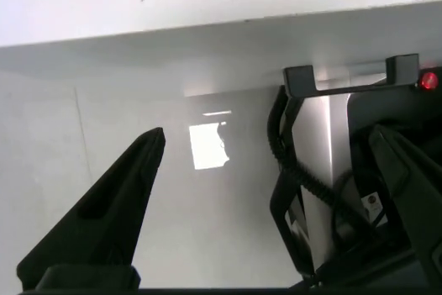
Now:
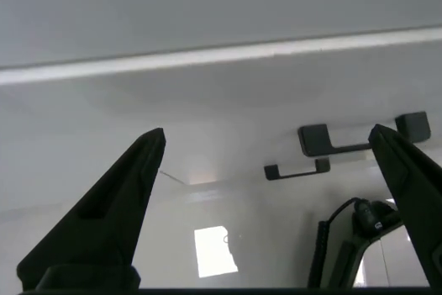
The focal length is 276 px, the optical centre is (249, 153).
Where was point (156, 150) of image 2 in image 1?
on the gripper
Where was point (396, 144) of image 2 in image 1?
on the gripper
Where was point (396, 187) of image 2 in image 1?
on the gripper
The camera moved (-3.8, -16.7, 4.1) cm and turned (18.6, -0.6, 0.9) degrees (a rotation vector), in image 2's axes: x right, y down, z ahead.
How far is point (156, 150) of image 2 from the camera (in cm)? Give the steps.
Same point in image 1: it moves with the camera, so can't triangulate
Depth ≈ 11.7 cm
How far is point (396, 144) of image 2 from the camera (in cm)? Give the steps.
Same point in image 1: it moves with the camera, so can't triangulate
Depth ≈ 11.2 cm
